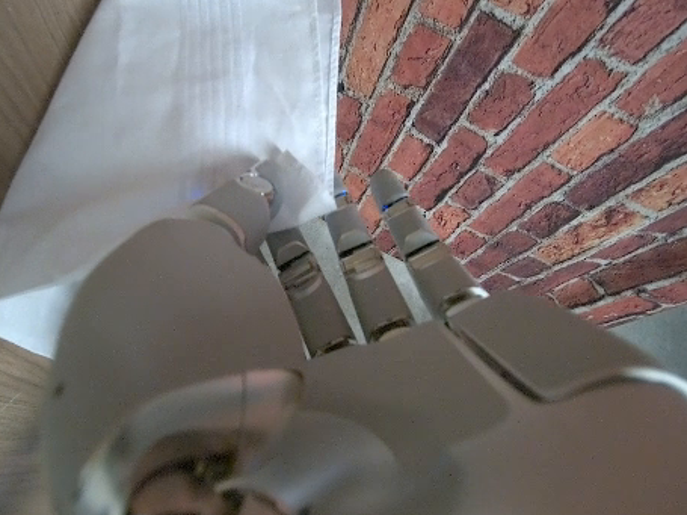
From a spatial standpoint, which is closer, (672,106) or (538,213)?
(672,106)

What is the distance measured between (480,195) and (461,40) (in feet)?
0.896

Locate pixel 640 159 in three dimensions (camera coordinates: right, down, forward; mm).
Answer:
(414, -128, 561)

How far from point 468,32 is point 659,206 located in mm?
399

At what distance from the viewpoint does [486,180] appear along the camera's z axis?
0.659m

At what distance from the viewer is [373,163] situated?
0.709 metres

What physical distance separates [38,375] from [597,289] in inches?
37.78

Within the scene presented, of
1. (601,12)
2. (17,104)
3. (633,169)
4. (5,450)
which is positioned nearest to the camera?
(17,104)

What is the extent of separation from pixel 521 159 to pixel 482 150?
0.195 feet

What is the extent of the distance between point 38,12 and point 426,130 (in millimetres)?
567

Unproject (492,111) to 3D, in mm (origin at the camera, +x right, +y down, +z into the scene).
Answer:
(218, -203, 557)

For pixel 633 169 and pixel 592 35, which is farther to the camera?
pixel 633 169

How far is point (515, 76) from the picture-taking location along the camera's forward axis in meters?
0.512

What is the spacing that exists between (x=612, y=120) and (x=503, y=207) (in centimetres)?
20.2

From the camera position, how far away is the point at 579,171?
0.598 m

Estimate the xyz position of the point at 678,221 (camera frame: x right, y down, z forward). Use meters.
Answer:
(0.518, -0.052, 0.633)

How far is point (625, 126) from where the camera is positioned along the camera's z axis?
528 millimetres

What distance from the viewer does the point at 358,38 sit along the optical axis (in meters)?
0.533

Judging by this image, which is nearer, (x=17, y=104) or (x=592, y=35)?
(x=17, y=104)

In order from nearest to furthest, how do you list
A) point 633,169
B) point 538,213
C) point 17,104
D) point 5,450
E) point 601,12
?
point 17,104 → point 5,450 → point 601,12 → point 633,169 → point 538,213

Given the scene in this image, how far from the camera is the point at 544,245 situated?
2.454ft

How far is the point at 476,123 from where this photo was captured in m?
0.580

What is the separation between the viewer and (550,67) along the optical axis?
1.617 feet
